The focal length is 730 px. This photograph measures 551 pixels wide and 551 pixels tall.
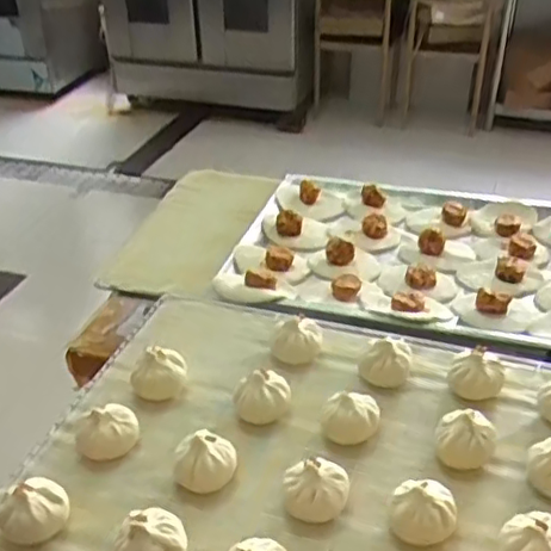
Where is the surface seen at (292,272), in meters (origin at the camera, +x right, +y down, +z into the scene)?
(0.023, -0.003, 0.951)

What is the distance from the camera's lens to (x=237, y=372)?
2.446 feet

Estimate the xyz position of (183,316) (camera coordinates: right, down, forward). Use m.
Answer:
(-0.103, 0.047, 0.817)

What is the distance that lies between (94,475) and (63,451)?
4.5 centimetres

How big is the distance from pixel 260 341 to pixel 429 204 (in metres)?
0.451

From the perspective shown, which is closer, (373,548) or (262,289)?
(373,548)

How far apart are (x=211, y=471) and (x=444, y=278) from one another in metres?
0.467

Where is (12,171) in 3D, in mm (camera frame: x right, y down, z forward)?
(-924, -362, 2638)

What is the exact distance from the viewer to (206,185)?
46.78 inches

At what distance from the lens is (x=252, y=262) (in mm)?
943

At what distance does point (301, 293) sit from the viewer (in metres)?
0.900

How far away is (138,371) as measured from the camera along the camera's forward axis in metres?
0.711

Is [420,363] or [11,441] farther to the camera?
[11,441]

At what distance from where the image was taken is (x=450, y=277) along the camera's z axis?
95.4 cm

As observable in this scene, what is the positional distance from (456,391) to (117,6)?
2.325 meters

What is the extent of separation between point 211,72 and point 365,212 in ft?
6.078

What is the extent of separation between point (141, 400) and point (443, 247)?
1.636 feet

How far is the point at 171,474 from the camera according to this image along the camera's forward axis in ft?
2.069

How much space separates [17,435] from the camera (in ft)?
6.650

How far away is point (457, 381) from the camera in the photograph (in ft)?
2.319

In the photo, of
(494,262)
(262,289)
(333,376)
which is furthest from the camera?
(494,262)

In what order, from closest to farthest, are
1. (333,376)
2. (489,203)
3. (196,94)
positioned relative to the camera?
(333,376) → (489,203) → (196,94)

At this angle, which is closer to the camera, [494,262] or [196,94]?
[494,262]
